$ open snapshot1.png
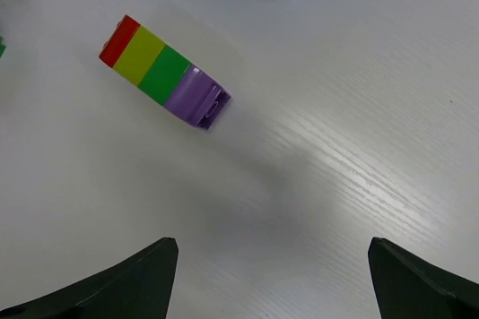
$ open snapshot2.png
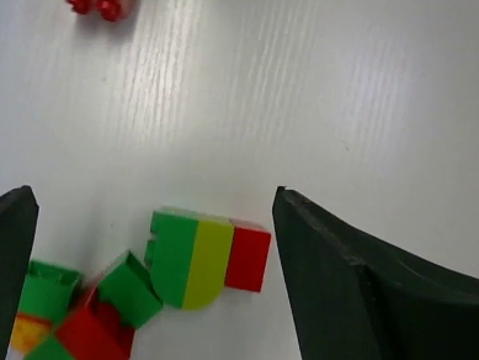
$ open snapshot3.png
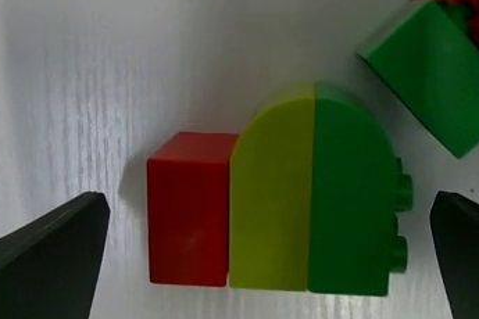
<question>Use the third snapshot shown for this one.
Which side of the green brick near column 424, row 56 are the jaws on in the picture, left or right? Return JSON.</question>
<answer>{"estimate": "left"}</answer>
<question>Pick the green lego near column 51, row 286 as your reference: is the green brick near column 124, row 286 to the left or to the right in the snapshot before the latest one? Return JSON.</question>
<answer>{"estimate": "right"}</answer>
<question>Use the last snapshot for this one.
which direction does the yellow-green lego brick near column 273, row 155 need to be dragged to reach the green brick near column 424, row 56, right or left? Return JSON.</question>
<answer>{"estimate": "right"}</answer>
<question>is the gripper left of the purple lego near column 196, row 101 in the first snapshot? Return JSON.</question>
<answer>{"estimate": false}</answer>
